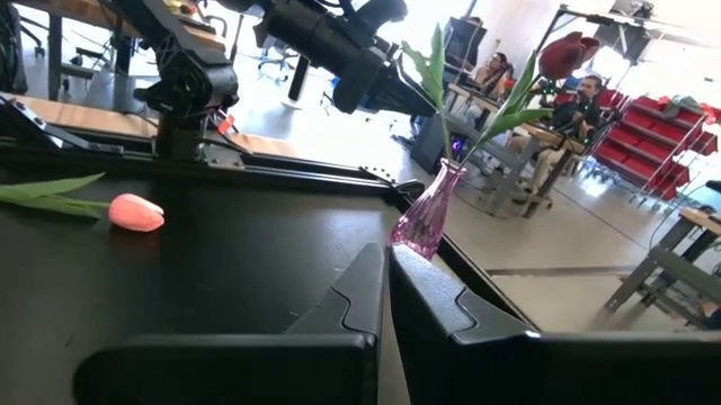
The pink tulip at pixel (136, 214) lies at roughly 35.6 cm from the camera.
The 3D distance between the leaf at pixel (30, 190) and the pink tulip at pixel (136, 214) comes to 9.4 cm.
Measured across, the pink tulip at pixel (136, 214) comes to 3.2 cm.
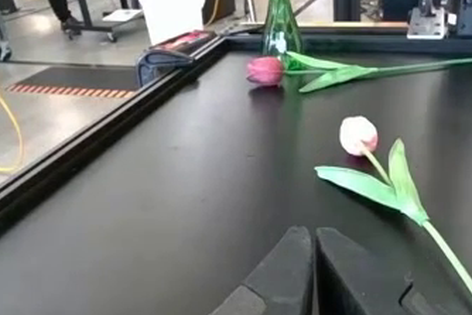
The pink tulip at pixel (358, 129) lies at roughly 40.5 cm from the camera.
The 3D distance between the leaf at pixel (345, 177) and the green vase at pixel (283, 41) comes to 30.6 cm.
